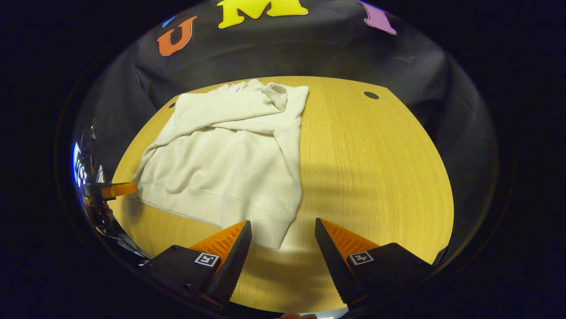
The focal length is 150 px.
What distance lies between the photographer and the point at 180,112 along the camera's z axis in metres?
0.328

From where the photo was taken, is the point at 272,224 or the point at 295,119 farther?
the point at 295,119

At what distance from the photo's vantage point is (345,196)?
0.605 ft

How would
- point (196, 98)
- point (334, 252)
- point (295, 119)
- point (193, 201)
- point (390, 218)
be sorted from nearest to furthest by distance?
point (334, 252) → point (390, 218) → point (193, 201) → point (295, 119) → point (196, 98)

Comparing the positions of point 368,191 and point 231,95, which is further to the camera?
point 231,95

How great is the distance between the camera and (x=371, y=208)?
167 millimetres

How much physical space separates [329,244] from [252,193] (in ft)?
0.434

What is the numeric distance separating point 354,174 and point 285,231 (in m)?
0.139

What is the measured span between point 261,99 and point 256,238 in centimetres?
32.9

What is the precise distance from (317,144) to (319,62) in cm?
44.6

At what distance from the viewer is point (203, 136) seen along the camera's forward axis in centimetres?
27.7

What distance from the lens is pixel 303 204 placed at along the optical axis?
18.5 centimetres

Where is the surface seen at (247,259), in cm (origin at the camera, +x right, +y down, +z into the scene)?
(-4.8, 14.4, 14.3)

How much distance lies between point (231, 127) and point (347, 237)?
27.9cm

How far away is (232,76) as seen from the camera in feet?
1.666

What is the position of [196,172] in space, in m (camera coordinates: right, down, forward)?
(-0.159, 0.019, 0.223)

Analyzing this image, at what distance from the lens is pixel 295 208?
179 millimetres

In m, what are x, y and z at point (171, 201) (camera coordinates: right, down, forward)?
(-0.205, 0.081, 0.192)

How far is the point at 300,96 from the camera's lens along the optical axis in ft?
1.120

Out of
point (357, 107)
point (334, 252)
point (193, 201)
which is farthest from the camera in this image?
point (357, 107)

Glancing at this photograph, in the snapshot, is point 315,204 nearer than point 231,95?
Yes

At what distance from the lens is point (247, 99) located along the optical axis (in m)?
0.335

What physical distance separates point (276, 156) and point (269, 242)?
0.484 feet
